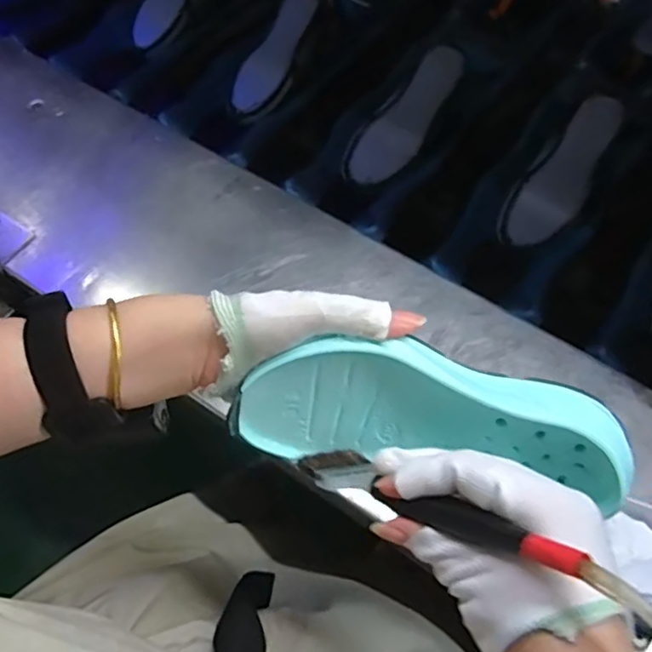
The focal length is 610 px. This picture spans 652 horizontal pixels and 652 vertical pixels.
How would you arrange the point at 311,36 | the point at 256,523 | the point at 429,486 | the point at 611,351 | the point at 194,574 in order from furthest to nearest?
the point at 311,36, the point at 256,523, the point at 611,351, the point at 194,574, the point at 429,486

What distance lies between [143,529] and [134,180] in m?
0.350

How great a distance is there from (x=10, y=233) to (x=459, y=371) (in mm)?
491

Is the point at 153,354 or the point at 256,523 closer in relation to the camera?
the point at 153,354

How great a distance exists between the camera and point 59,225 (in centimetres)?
61.6

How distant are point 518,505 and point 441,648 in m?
0.297

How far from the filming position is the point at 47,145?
67.0cm

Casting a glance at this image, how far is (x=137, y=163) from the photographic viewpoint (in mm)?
647

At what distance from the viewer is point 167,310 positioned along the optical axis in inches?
12.73

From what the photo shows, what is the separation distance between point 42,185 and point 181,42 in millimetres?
312

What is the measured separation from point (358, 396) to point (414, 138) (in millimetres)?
445

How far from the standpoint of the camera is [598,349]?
0.604 metres

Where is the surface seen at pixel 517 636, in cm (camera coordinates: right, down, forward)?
(7.5, 12.1, 23.9)

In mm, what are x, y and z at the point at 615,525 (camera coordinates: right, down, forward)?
(215, 148, 452)

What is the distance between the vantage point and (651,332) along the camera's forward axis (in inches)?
24.39

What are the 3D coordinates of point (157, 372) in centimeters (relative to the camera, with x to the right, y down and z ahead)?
(-8.9, 2.5, 32.3)

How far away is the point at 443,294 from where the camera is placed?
1.925ft

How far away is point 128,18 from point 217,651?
788 millimetres

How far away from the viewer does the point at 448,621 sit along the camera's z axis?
598 millimetres

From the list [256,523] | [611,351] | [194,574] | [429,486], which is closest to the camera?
[429,486]

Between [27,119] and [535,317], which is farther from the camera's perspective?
[27,119]

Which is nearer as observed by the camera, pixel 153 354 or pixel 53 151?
pixel 153 354

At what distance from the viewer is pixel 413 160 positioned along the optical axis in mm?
701
